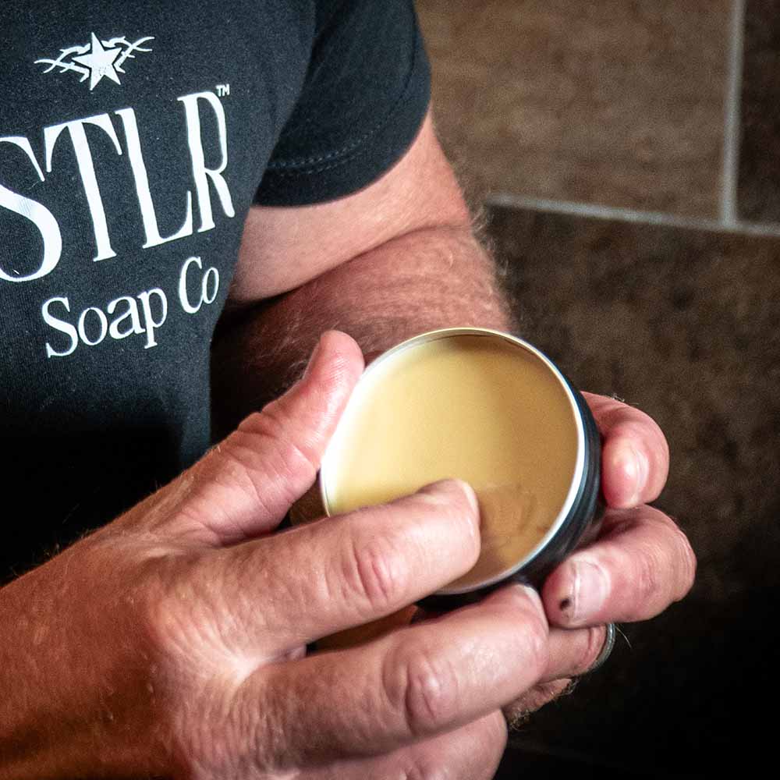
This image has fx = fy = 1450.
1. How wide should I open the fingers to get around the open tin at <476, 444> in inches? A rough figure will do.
3 in.
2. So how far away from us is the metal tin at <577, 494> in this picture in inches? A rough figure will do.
13 in.
